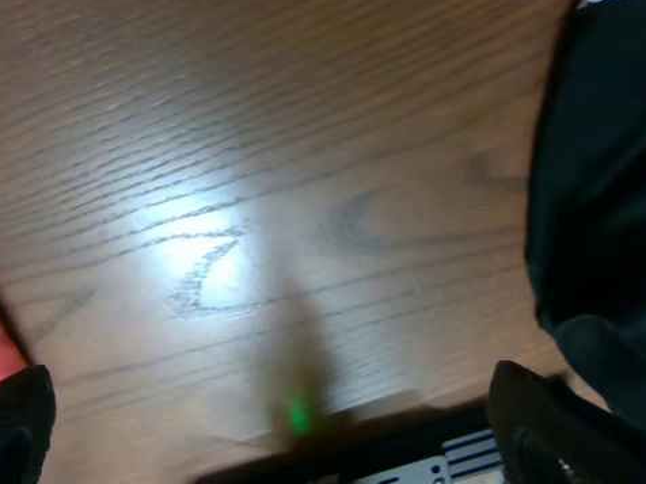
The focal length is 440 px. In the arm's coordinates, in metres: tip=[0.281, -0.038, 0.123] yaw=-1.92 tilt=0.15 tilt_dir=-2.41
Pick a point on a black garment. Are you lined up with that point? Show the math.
Black garment: at (616, 214)
Spot straight below the gripper: (232, 176)
Gap right in the picture ≈ 0.188 m
Gap up in the picture ≈ -0.018 m
Picture right, in the arm's axes = (cos(yaw), sin(yaw)) = (cos(-1.92), sin(-1.92)) = (-0.342, -0.940)
Picture up, in the arm's axes = (-sin(yaw), cos(yaw)) = (0.940, -0.342)
Move = gap right × picture right + gap up × picture up = 0.188 × (-0.342, -0.940) + (-0.018) × (0.940, -0.342) = (-0.081, -0.171) m
Target = tip + move = (0.281, -0.038) + (-0.081, -0.171) = (0.200, -0.209) m
Length of the move = √((-0.081)² + (-0.171)²) = 0.189 m
Lined up (within 0.02 m)? 0.189 ≥ 0.02, so no
